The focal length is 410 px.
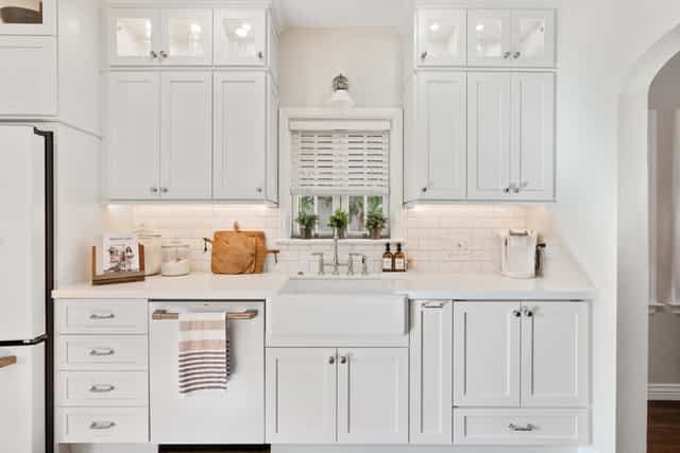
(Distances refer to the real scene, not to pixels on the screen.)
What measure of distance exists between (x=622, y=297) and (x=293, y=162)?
84.8 inches

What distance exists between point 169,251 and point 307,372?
1.42 m

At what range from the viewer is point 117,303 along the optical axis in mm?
2180

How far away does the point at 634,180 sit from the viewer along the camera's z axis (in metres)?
2.01

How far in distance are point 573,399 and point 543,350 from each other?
1.04 ft

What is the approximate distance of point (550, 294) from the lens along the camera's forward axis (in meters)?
2.19

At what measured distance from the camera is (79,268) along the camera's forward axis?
2402mm

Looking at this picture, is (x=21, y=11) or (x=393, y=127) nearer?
(x=21, y=11)

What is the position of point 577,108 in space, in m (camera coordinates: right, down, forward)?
(1.39, -0.69, 2.37)

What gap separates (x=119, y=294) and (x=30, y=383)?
2.02 feet

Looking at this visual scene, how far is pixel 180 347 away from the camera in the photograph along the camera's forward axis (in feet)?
6.91

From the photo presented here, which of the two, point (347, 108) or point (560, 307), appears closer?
point (560, 307)

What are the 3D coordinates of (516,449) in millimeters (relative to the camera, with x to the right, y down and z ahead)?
(1004, 1266, 2299)

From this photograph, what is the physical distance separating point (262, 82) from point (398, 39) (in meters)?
1.09

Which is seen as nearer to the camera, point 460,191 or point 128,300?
point 128,300

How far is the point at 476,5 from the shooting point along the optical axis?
2.57 meters

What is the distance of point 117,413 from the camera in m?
2.18

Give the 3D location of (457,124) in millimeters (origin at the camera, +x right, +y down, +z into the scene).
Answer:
(748, -649, 2580)

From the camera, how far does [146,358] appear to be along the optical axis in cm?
218

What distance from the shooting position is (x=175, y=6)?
2574 millimetres

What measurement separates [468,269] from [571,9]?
1.77 metres
